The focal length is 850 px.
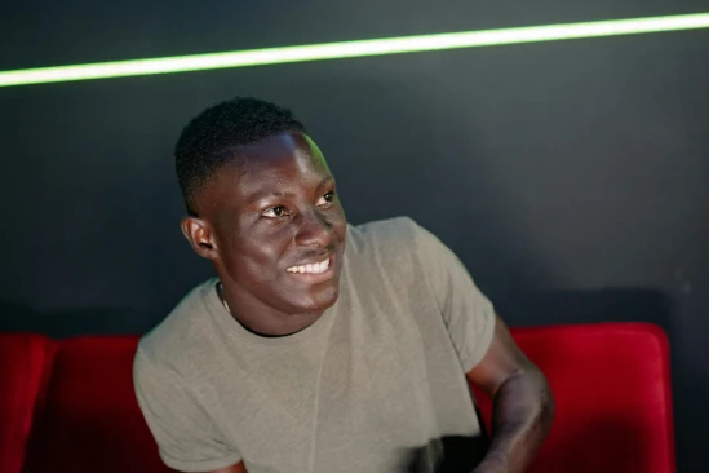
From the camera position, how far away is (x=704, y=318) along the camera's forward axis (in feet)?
6.52

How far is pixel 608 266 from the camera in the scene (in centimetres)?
202

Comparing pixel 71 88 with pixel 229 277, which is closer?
pixel 229 277

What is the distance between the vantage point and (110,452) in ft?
6.33

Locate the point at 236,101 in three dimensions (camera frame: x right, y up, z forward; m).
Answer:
(-0.21, 0.24, 1.56)

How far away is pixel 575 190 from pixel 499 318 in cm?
58

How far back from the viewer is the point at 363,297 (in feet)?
5.02

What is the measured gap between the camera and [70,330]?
233 centimetres

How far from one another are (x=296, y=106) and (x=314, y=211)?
2.44ft

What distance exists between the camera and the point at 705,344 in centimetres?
199

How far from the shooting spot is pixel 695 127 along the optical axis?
1952 mm

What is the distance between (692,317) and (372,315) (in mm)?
914

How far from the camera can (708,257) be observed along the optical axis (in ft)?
6.47

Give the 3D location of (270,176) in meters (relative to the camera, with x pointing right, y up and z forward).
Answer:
(-0.14, 0.10, 1.43)

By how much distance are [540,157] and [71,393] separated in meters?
1.23

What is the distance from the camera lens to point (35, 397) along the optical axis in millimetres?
2047

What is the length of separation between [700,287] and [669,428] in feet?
1.44

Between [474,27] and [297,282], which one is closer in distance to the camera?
[297,282]

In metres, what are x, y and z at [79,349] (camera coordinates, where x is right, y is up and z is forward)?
(-0.64, -0.27, 2.02)

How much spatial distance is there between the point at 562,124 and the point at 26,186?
1.40m

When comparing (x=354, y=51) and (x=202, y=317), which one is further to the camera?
(x=354, y=51)
